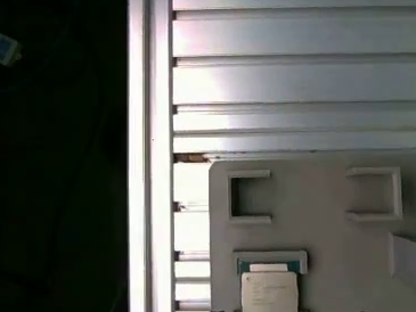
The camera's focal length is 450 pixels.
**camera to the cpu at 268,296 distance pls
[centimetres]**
33.8cm

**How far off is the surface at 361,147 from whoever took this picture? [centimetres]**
35.9cm

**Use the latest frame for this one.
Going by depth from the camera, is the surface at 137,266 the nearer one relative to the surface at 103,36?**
yes

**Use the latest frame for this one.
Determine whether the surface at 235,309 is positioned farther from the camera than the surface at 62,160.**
no

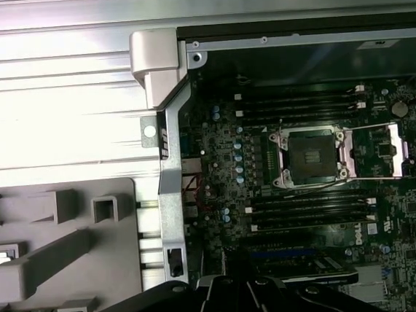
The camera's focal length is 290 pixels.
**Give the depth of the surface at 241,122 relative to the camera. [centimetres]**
35.3cm

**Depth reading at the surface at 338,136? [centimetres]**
34.9cm

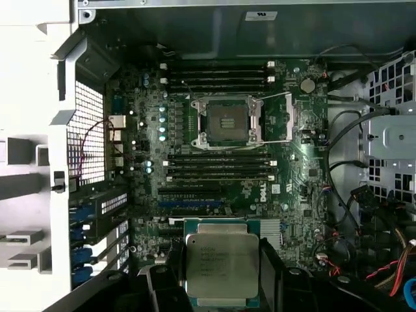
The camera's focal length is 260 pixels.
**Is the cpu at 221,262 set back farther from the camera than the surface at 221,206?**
no

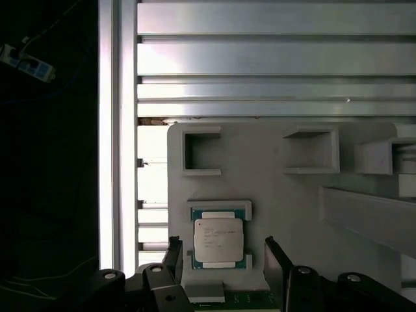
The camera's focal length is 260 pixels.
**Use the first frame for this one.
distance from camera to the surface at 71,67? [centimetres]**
122.1cm

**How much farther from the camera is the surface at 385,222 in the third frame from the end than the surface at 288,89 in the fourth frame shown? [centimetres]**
10.1cm

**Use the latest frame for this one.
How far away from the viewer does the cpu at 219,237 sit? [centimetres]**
22.4cm

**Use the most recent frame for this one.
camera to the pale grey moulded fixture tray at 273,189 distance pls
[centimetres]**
23.9cm

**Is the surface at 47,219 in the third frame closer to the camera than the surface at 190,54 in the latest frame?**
no

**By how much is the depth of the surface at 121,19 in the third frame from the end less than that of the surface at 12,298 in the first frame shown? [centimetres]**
83.6cm

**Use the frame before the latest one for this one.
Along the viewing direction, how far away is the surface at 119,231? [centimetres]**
33.9cm

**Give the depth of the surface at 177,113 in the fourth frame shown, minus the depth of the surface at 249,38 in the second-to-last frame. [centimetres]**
-5.6cm

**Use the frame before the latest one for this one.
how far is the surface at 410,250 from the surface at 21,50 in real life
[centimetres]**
58.3cm

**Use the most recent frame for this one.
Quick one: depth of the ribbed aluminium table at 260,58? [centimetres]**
24.8cm

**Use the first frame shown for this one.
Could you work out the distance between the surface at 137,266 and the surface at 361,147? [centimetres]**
20.6cm

